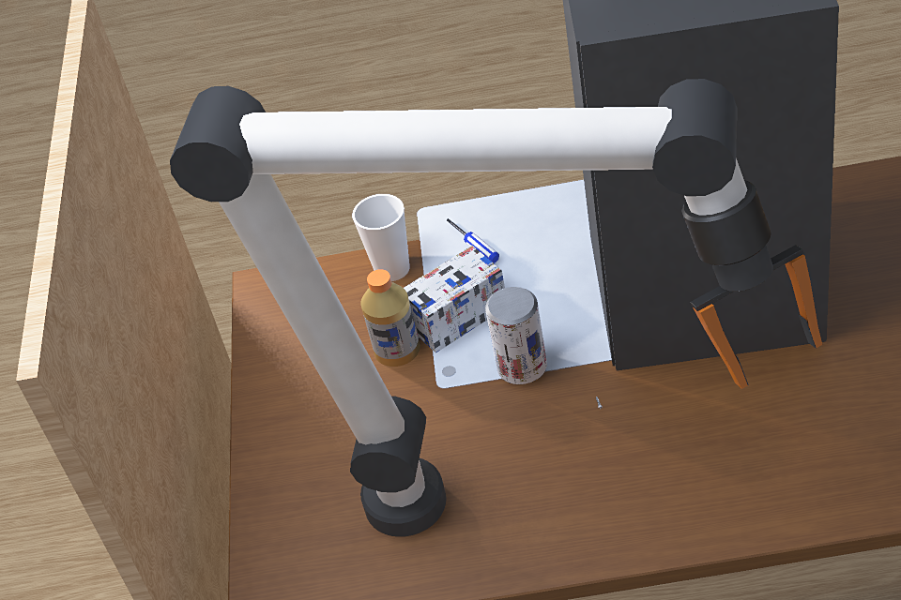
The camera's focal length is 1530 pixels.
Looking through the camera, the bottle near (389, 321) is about one hundred ninety-eight centimetres away.
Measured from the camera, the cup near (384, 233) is two hundred eight centimetres away.
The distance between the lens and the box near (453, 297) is two hundred one centimetres.
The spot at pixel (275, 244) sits one hundred fifty-four centimetres from the camera.
